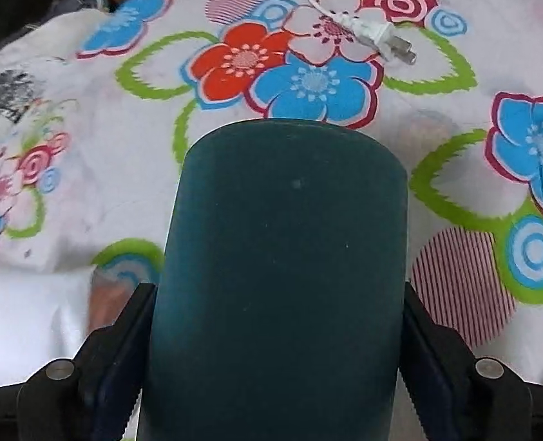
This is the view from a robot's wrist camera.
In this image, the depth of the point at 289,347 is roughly 0.077 metres.
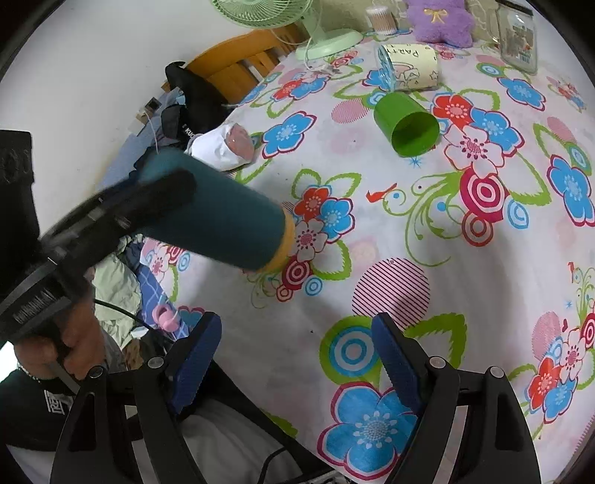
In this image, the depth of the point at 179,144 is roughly 0.841 metres.
